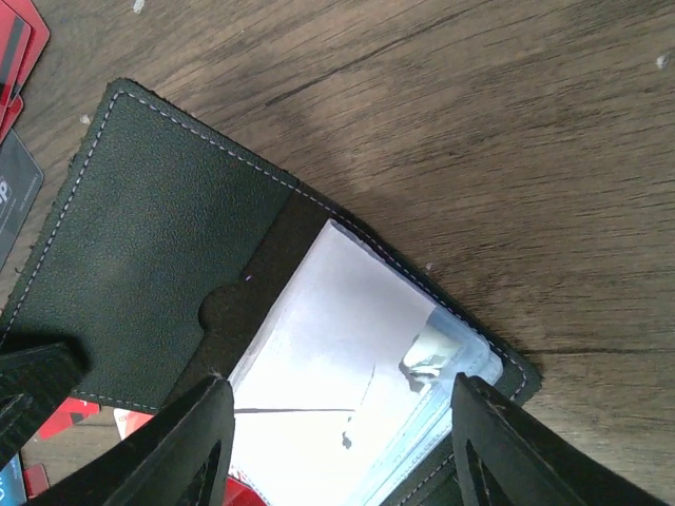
To avoid the dark grey VIP card at <22, 176>, the gripper should sidestep right.
To avoid the card holder at <176, 234>, the gripper should sidestep right.
versus the dark grey VIP card at <22, 176>, the card holder at <176, 234> in camera depth: closer
Compared with the jaws, the red VIP card at <38, 26> is further to the left in the image.
Along the image's vertical axis, the red VIP card at <38, 26> is displaced from the card holder at <176, 234> in this direction: up.
the card holder at <176, 234> is the destination; in depth from the camera, the red VIP card at <38, 26> goes closer
